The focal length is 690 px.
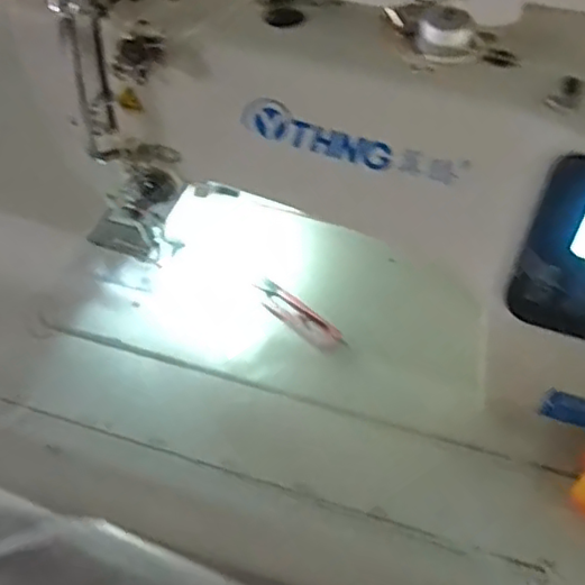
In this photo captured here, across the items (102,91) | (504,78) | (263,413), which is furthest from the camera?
(263,413)

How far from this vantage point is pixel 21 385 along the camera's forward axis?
480 mm

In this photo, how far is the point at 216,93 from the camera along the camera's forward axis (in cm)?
38.5

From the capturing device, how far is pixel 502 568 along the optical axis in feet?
1.305

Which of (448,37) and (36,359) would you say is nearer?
(448,37)

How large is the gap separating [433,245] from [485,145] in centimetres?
6.9

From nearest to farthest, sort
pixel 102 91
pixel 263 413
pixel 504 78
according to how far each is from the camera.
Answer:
pixel 504 78 < pixel 102 91 < pixel 263 413

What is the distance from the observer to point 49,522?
0.368 meters

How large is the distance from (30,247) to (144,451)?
0.202 m

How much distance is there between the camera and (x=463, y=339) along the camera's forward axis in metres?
0.480

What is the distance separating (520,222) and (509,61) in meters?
0.080

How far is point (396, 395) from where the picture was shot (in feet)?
1.554

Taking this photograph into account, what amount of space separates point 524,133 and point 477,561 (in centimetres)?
24.7

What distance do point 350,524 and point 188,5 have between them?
1.049ft

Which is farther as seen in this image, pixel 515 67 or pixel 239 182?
pixel 239 182

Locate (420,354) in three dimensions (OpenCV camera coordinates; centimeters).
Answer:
(9.1, 4.4, 48.5)

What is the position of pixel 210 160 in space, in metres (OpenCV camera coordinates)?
(-0.050, -0.080, 0.423)

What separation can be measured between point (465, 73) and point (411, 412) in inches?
8.94

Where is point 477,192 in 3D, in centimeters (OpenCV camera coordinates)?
(9.5, -5.1, 35.3)

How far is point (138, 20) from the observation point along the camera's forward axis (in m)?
0.370

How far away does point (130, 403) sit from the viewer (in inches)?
18.83

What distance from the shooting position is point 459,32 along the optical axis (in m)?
0.348

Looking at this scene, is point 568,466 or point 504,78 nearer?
point 504,78
